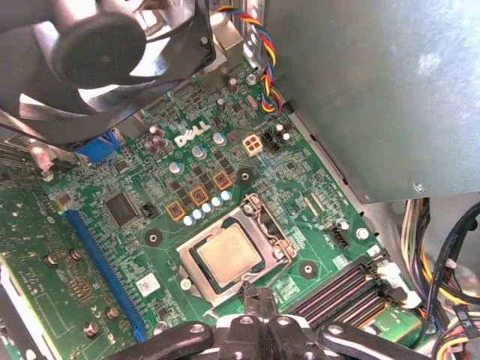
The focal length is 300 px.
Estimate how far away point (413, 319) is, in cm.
16.3
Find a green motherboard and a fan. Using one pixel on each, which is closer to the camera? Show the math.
Green motherboard: pixel (133, 198), depth ≈ 20.8 cm
Fan: pixel (84, 63), depth ≈ 11.1 cm
Depths: 11.1 < 20.8
Answer: fan
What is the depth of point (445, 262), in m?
0.186
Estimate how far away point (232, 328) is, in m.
0.095
